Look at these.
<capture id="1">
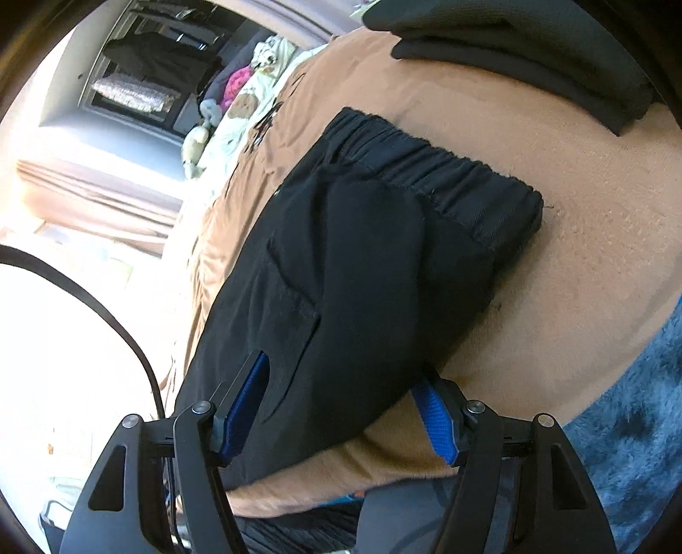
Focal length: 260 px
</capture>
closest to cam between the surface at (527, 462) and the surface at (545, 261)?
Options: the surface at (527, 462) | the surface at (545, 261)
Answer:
the surface at (527, 462)
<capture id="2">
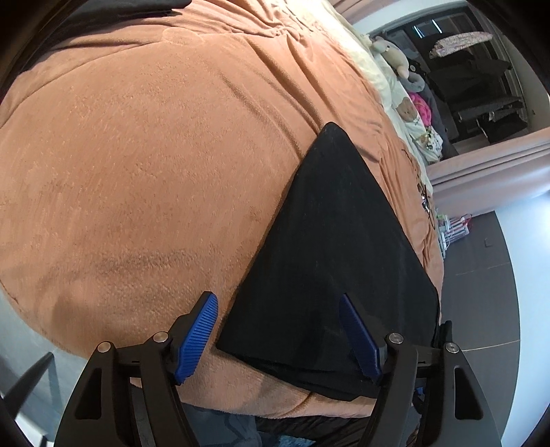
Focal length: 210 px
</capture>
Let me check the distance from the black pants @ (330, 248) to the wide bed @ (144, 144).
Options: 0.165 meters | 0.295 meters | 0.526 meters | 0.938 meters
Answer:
0.165 meters
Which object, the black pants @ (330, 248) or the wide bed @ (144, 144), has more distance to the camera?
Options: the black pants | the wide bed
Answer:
the black pants
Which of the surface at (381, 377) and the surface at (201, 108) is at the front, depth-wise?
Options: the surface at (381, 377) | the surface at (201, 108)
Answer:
the surface at (381, 377)
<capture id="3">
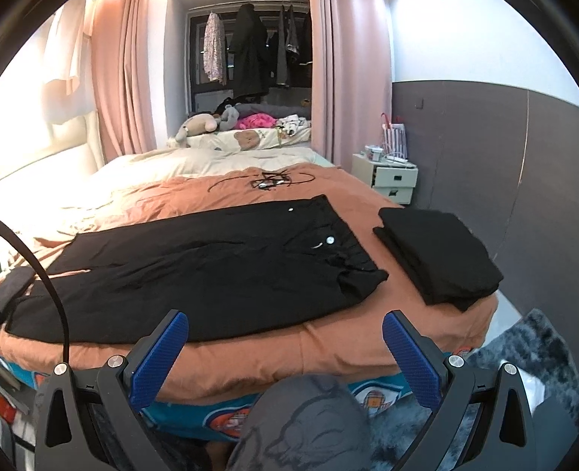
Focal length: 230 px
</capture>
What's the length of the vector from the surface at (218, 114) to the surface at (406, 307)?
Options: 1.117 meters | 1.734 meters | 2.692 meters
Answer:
1.734 meters
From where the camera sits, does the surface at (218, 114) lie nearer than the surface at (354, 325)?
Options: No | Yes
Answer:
No
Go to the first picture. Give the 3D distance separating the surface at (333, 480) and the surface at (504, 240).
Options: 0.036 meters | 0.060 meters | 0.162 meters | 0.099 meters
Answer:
0.162 meters
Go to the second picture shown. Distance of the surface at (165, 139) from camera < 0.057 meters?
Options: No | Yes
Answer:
No
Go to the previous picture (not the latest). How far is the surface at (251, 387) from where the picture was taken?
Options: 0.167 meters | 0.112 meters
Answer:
0.112 meters
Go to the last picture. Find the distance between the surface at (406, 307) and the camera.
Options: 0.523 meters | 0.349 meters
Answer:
0.349 meters
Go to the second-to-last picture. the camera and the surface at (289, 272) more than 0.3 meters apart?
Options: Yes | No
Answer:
No
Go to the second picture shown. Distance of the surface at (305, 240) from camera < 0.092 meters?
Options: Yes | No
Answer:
No
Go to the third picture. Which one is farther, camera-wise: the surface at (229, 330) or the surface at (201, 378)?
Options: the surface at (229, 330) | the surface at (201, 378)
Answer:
the surface at (229, 330)
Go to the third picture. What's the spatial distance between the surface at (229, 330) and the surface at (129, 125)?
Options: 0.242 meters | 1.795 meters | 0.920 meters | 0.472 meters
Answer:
1.795 meters
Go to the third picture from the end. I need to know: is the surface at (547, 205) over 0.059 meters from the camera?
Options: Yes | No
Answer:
Yes
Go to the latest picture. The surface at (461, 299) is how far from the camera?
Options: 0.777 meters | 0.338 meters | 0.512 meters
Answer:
0.338 meters
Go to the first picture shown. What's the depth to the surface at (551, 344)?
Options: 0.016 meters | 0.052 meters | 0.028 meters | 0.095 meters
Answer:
0.095 meters
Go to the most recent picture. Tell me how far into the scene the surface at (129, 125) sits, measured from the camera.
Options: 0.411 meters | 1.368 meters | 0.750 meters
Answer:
1.368 meters
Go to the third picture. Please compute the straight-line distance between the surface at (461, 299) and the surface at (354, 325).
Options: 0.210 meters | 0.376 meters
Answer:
0.210 meters
